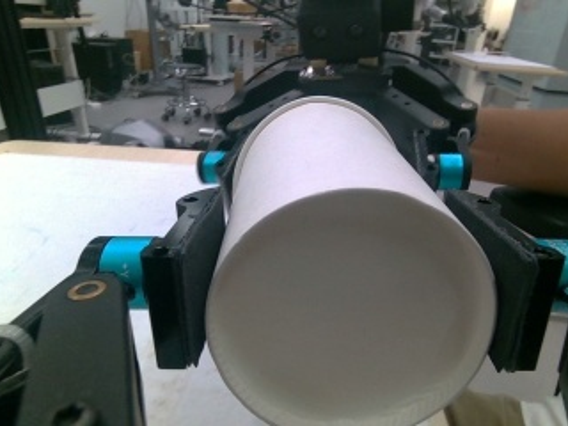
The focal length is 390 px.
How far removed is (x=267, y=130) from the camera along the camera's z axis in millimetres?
131

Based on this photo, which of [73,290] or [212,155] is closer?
[73,290]

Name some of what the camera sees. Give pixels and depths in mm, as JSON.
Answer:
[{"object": "cup", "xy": [348, 267], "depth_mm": 72}]

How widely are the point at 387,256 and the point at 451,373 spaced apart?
2.9 centimetres

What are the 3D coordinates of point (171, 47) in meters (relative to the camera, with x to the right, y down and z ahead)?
(-1.288, -1.904, 4.451)

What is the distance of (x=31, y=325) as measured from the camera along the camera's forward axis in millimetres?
64

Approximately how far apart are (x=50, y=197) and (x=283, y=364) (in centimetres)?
43.6

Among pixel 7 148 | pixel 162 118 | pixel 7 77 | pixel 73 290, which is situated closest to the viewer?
pixel 73 290

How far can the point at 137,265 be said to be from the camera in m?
0.078

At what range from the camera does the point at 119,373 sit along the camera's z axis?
0.052 metres

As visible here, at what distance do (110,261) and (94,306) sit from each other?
0.69 inches

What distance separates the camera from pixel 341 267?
0.235 feet

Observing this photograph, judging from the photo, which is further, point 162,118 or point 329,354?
point 162,118

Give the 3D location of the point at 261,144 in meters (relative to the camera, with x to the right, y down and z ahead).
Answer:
(-0.007, -0.021, 0.118)

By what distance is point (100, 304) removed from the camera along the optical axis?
6.4 centimetres

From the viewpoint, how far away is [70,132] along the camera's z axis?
2574 millimetres

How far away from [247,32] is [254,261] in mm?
1601

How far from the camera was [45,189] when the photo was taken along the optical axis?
0.445 m
